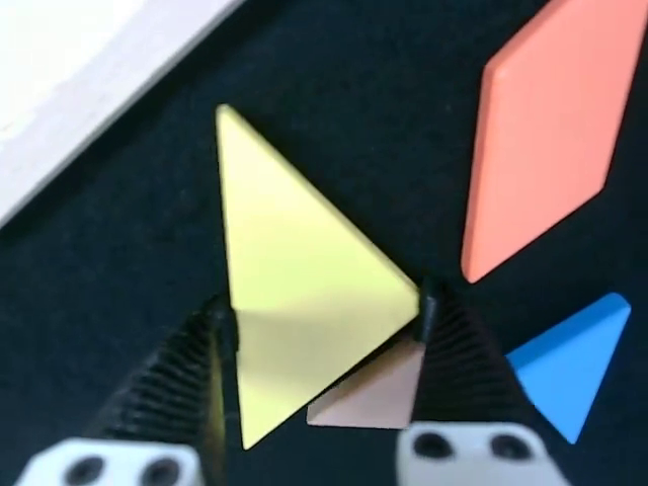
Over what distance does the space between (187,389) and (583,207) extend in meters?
0.096

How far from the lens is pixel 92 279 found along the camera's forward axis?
0.121 m

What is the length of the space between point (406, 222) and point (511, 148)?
28 mm

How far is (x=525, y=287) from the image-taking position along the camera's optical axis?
0.117 m

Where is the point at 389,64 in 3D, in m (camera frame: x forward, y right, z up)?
(0.093, 0.014, 0.035)

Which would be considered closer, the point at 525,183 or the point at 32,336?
the point at 525,183

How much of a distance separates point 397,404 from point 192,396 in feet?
0.208

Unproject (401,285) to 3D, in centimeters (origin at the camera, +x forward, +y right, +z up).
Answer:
(10.8, 2.0, -1.1)

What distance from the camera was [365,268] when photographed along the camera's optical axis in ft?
0.346

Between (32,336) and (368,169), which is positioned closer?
(368,169)

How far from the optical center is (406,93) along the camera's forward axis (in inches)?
3.77

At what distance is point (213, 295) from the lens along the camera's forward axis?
122 millimetres

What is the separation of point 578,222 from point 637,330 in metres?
0.040

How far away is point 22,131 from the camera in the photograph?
101 millimetres

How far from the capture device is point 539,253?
0.113 meters

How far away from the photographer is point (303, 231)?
10.1 cm

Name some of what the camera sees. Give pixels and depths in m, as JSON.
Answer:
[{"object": "small blue triangle", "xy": [567, 366], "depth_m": 0.118}, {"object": "orange parallelogram", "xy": [547, 133], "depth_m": 0.094}, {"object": "yellow triangle", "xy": [285, 274], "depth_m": 0.106}]
